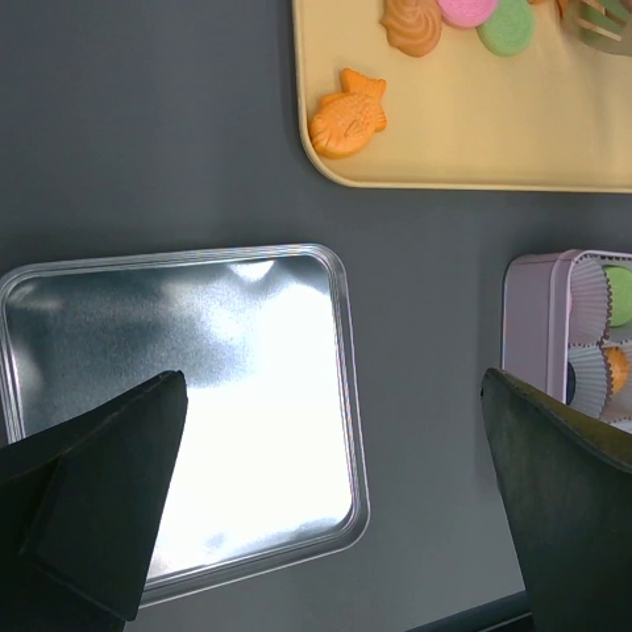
* **the fish-shaped orange cookie_width:** 39 millimeters
* **the fish-shaped orange cookie compared to the yellow tray, nearer:** the fish-shaped orange cookie
